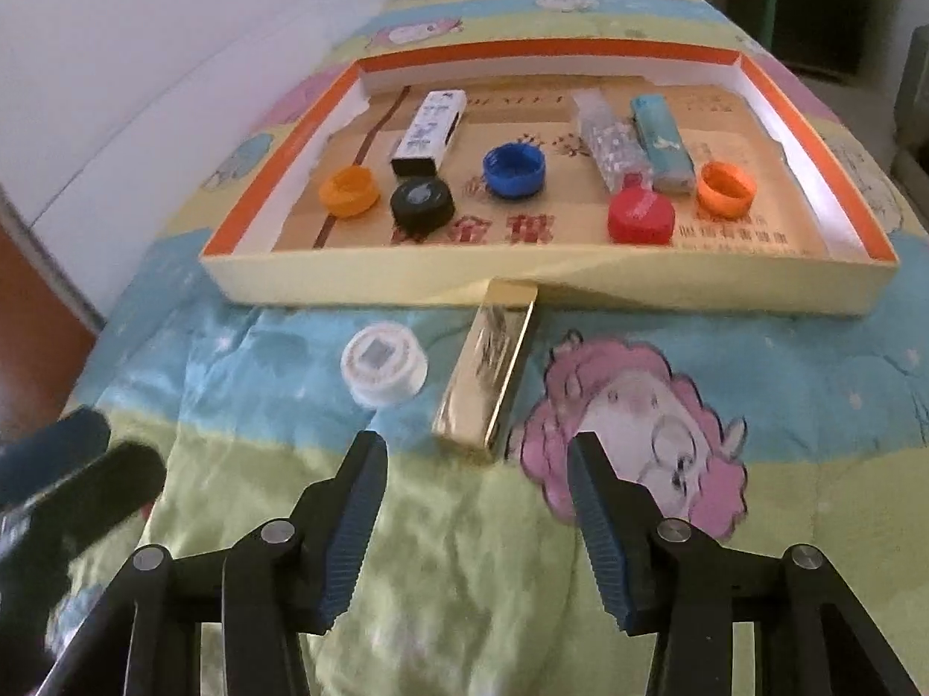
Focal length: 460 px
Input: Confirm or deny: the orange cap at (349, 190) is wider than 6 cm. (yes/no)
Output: no
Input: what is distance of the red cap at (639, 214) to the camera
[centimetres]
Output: 18.1 cm
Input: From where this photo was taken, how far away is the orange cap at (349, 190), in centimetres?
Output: 22.6 cm
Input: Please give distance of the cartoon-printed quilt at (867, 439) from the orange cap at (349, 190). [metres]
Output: 0.259 m
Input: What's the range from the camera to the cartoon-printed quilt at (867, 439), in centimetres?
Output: 11.9 cm
